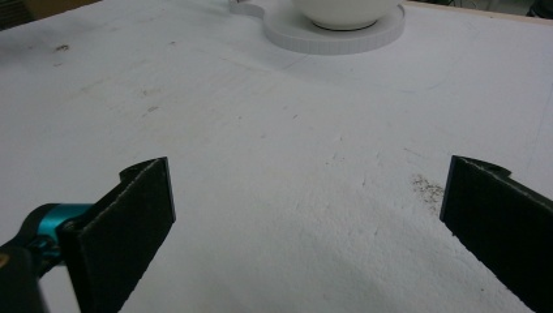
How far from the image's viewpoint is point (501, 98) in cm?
21.7

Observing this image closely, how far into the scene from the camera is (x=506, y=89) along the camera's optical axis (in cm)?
22.5

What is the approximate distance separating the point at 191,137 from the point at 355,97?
0.449 feet

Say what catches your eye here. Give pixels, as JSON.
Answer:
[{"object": "bowl", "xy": [342, 12]}]

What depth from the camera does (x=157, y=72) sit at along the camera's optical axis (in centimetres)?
30.0

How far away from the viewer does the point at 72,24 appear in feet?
1.470

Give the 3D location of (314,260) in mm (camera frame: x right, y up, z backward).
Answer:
(19, -52, -140)

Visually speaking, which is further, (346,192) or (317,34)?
(317,34)

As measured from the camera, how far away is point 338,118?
8.58 inches

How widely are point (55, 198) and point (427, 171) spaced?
239 millimetres

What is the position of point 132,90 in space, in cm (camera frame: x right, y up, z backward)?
(-14.1, 6.4, -27.7)

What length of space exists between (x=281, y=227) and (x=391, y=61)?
0.206 meters

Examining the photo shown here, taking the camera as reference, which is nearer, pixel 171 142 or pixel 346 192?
pixel 346 192

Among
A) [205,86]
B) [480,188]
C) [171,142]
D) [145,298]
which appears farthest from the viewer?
[205,86]

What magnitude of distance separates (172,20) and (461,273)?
0.450 m

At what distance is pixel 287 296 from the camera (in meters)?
0.129

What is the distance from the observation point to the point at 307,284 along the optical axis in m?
0.132

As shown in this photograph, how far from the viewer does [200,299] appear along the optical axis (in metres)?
0.132
